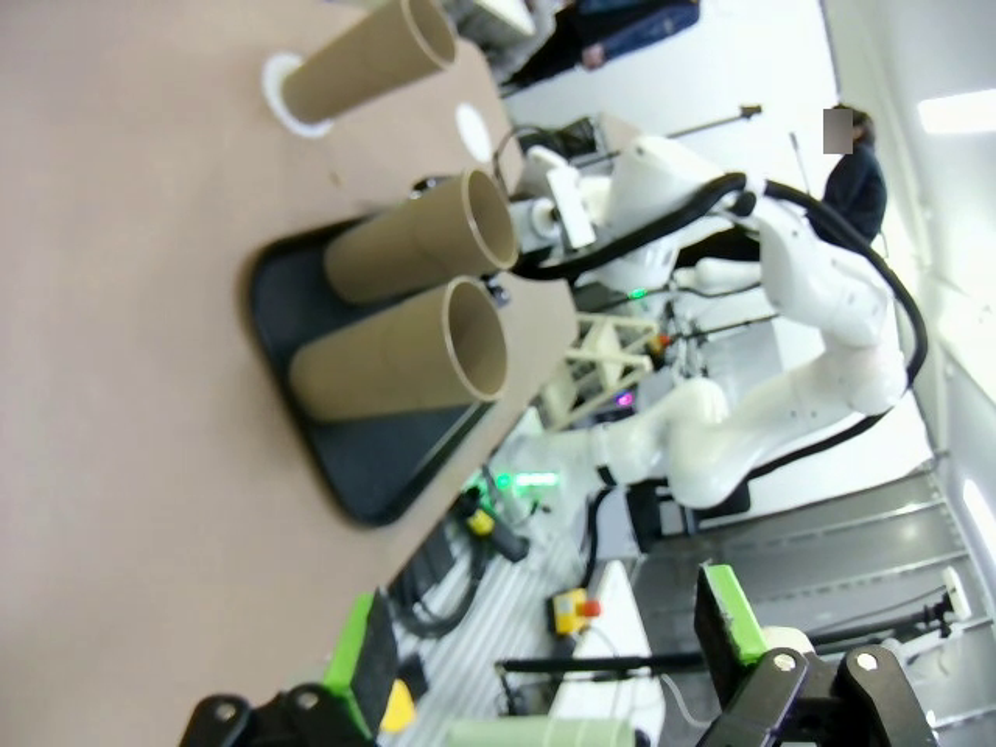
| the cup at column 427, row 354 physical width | 2.9 in. |
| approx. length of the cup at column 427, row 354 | 6.6 in. |
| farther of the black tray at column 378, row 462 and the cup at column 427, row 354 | The black tray. |
